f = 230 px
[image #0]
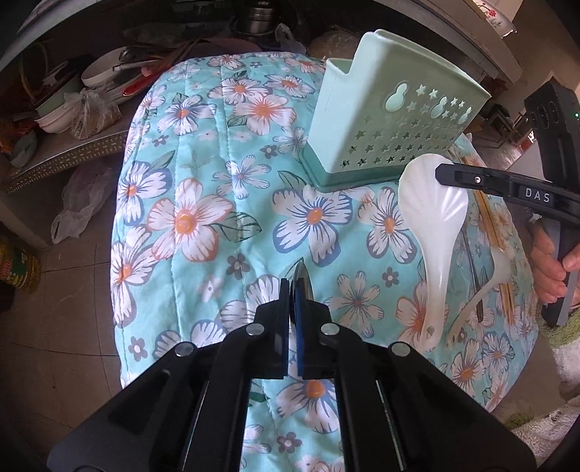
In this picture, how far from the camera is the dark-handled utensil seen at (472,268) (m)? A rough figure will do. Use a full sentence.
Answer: Relative to the camera, the dark-handled utensil seen at (472,268) sits at a depth of 0.20 meters.
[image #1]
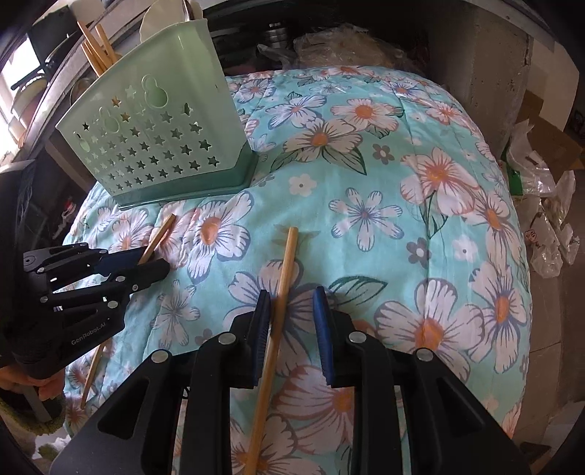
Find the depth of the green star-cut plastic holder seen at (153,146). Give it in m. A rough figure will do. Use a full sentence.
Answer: In camera coordinates, the green star-cut plastic holder seen at (153,146) has a depth of 0.15 meters.
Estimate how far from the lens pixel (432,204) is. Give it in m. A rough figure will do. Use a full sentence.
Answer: From the lens, pixel (432,204) is about 0.12 meters away.
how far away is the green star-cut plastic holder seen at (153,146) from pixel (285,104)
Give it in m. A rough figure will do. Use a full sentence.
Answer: Going straight from pixel (285,104) to the green star-cut plastic holder seen at (153,146) covers 0.16 meters.
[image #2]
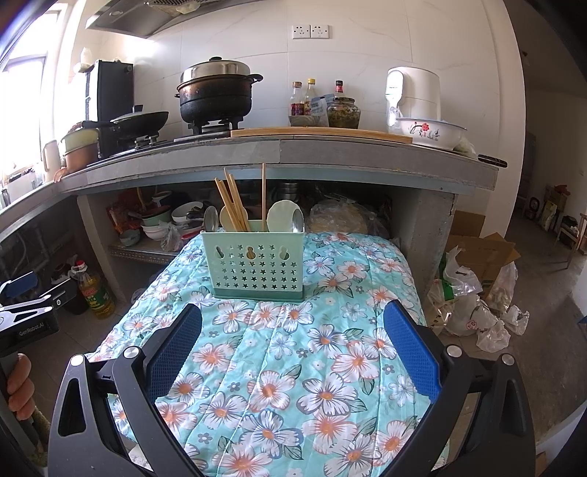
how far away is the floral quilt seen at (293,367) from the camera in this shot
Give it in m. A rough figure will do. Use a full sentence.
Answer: Seen from the camera, the floral quilt seen at (293,367) lies at a depth of 0.30 meters.
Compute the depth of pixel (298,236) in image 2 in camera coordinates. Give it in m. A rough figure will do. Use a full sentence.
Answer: Seen from the camera, pixel (298,236) in image 2 lies at a depth of 0.37 meters.
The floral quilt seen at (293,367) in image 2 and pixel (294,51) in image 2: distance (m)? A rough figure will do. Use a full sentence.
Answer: A string stretched from the floral quilt seen at (293,367) in image 2 to pixel (294,51) in image 2 would measure 1.18 meters.
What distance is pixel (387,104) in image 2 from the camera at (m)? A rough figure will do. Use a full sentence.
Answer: The distance between the lens and pixel (387,104) in image 2 is 0.67 meters.
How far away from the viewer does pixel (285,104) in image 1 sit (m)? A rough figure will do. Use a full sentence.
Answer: Pixel (285,104) in image 1 is at a depth of 0.23 meters.
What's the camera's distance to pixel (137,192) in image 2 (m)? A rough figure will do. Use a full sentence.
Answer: The z-distance from the camera to pixel (137,192) in image 2 is 1.03 meters.
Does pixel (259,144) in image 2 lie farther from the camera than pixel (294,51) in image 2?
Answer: No
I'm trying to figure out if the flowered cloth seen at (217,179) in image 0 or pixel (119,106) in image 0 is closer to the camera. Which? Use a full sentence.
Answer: Comparing the flowered cloth seen at (217,179) in image 0 and pixel (119,106) in image 0, the smaller distance from the camera belongs to the flowered cloth seen at (217,179) in image 0.
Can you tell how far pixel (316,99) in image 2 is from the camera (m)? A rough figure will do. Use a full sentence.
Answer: The depth of pixel (316,99) in image 2 is 0.79 meters.
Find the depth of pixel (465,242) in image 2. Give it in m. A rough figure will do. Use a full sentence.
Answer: From the lens, pixel (465,242) in image 2 is about 0.71 meters away.
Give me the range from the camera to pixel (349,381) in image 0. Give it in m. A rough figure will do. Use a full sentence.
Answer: The depth of pixel (349,381) in image 0 is 0.05 meters.
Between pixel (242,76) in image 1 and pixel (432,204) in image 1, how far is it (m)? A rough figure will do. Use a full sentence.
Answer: Measured in 3D, the distance from pixel (432,204) in image 1 to pixel (242,76) in image 1 is 0.36 meters.
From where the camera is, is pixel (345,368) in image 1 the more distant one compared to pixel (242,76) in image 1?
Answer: No
